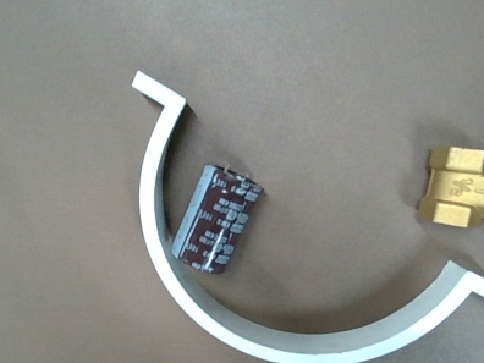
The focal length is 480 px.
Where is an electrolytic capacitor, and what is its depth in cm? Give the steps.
Location: (226, 196)
Edge pixels: (196, 268), (235, 173)
Size in pixels = √((235 - 196)² + (268 - 173)²) = 103 px
Actual size ≈ 4.7 cm
Distance = focal length × actual size / size in pixels = 480 × 4.7 / 103 = 21.9 cm
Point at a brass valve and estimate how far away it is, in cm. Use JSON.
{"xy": [471, 190], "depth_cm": 20.3}
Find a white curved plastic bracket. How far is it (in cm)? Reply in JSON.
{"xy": [362, 344], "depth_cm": 22.6}
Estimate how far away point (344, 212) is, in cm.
23.5
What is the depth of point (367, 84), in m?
0.22
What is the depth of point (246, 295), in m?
0.25
